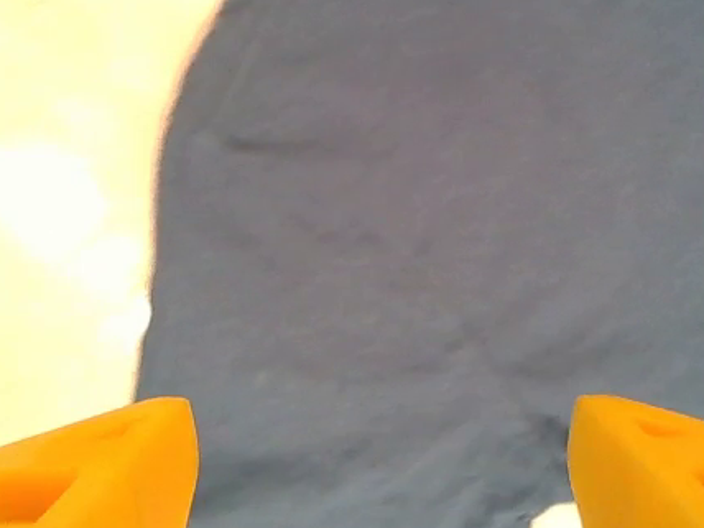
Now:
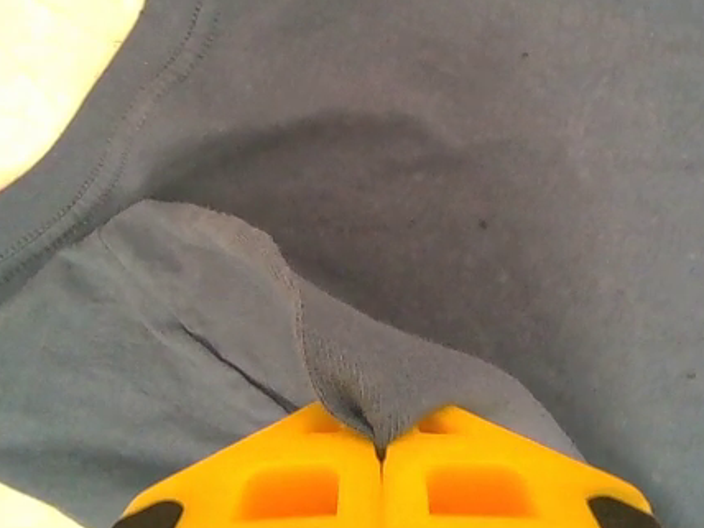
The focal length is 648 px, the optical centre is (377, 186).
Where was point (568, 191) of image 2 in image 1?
out of view
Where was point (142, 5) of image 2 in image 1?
out of view
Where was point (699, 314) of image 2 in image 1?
out of view
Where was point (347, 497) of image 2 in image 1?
on the gripper
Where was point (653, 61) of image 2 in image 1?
out of view
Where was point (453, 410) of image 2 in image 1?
moved
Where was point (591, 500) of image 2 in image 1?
on the gripper
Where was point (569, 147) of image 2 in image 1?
out of view
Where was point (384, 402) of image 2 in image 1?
moved
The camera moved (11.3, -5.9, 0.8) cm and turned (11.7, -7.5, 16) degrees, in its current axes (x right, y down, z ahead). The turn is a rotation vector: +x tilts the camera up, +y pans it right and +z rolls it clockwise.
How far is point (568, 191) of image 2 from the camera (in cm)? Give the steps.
Same point in image 1: out of view, so can't triangulate
Depth: about 22.3 cm
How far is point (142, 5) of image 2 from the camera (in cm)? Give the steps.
Same point in image 1: out of view, so can't triangulate
Depth: about 21.5 cm
